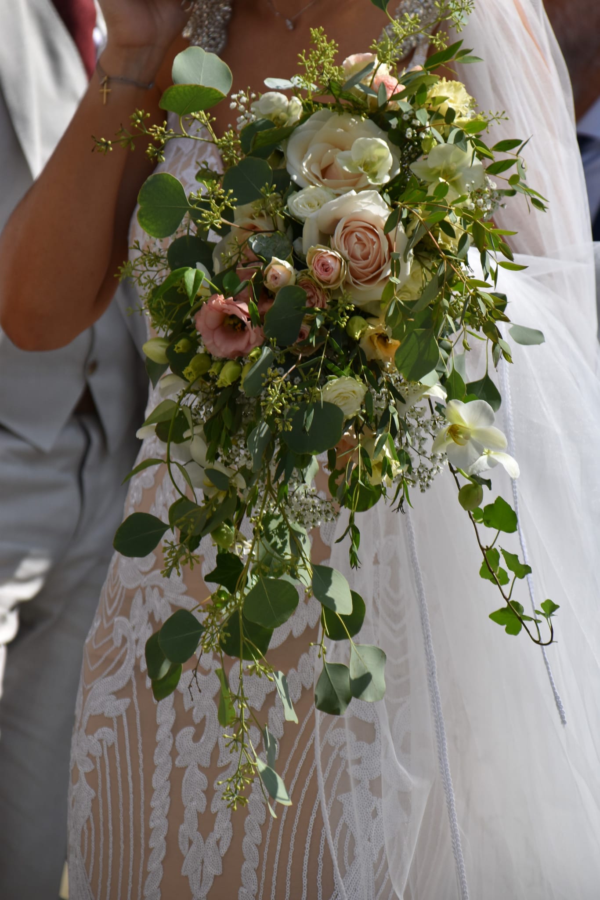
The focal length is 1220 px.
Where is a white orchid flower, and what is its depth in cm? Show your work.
Location: (472, 437)
Edge pixels: (446, 406), (512, 476)
Size in the image = √((512 − 446)² + (476 − 406)²) = 96 px
Actual size ≈ 7.5 cm
Distance = focal length × actual size / size in the image = 1220 × 7.5 / 96 = 95.3 cm
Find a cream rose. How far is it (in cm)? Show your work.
Location: (360, 241)
Edge pixels: (334, 200), (385, 284)
Size in the image = √((385 − 334)² + (284 − 200)²) = 98 px
Actual size ≈ 7.7 cm
Distance = focal length × actual size / size in the image = 1220 × 7.7 / 98 = 95.9 cm
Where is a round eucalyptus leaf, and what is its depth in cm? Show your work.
Location: (189, 98)
Edge pixels: (160, 101), (224, 96)
Size in the image = √((224 − 160)² + (101 − 96)²) = 64 px
Actual size ≈ 5.2 cm
Distance = focal length × actual size / size in the image = 1220 × 5.2 / 64 = 99.1 cm
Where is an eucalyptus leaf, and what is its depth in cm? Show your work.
Location: (162, 204)
Edge pixels: (158, 237), (164, 172)
Size in the image = √((164 − 158)² + (237 − 172)²) = 65 px
Actual size ≈ 5.3 cm
Distance = focal length × actual size / size in the image = 1220 × 5.3 / 65 = 99.5 cm
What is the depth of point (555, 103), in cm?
133.6
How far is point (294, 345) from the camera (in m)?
0.972
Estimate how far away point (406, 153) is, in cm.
101.8
